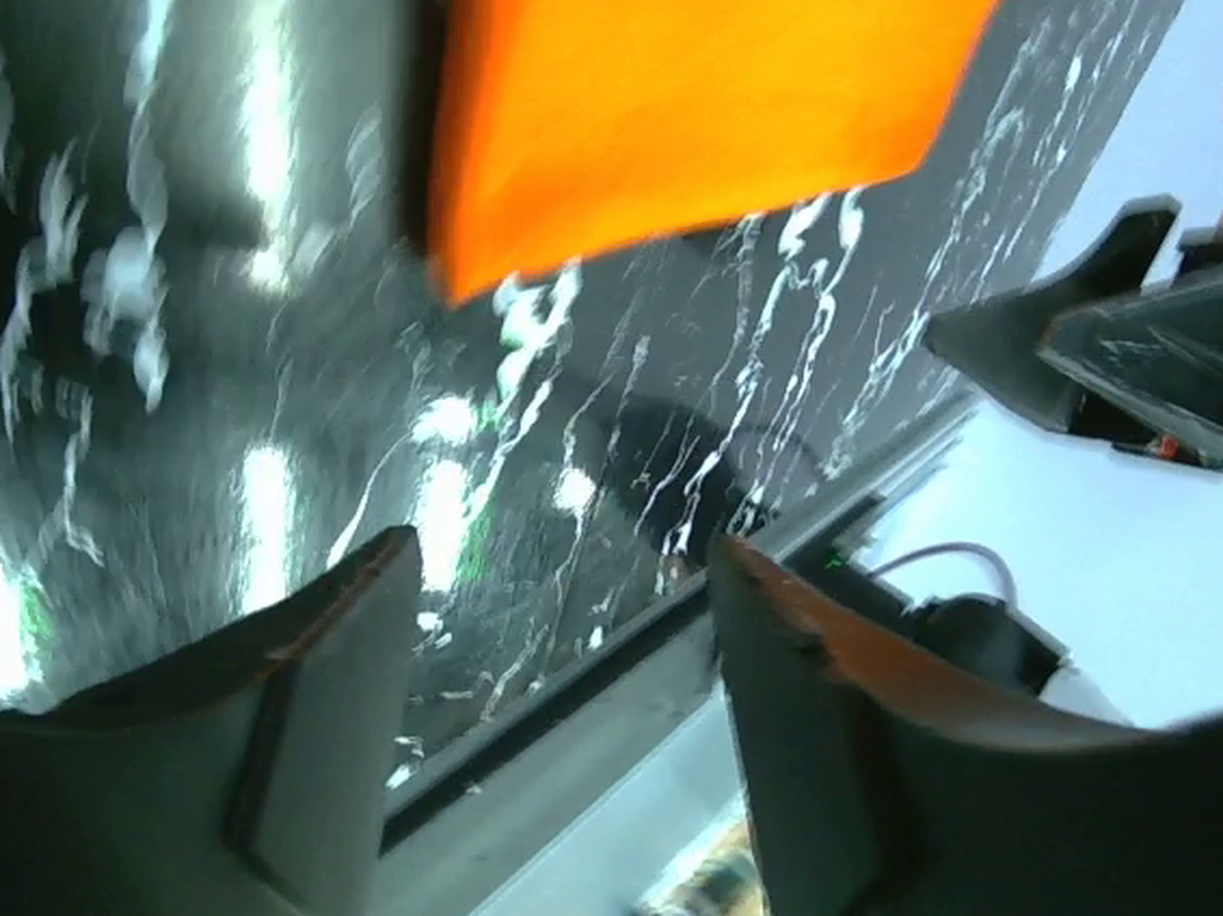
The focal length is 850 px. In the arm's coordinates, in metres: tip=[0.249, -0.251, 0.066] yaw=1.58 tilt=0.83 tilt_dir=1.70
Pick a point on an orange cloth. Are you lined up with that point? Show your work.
Orange cloth: pixel (655, 76)
Spot straight below the gripper: (370, 405)
Gap right in the picture ≈ 0.067 m
Gap up in the picture ≈ 0.054 m
Picture right, in the arm's axes = (cos(yaw), sin(yaw)) = (cos(1.58), sin(1.58)) = (-0.009, 1.000)
Picture up, in the arm's axes = (-sin(yaw), cos(yaw)) = (-1.000, -0.009)
Move = gap right · picture right + gap up · picture up = 0.067 · (-0.009, 1.000) + 0.054 · (-1.000, -0.009) = (-0.055, 0.067) m
Target = tip + move = (0.249, -0.251) + (-0.055, 0.067) = (0.194, -0.184) m
Distance to move = √((-0.055)² + 0.067²) = 0.087 m
Lined up (within 0.02 m)? 0.087 ≥ 0.02, so no
